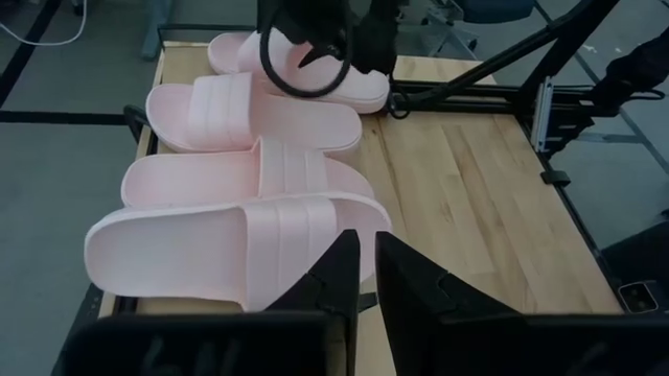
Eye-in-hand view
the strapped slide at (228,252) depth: 12.0 in
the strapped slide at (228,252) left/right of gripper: left
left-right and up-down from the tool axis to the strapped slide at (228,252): left: 4.3 in and down: 3.9 in
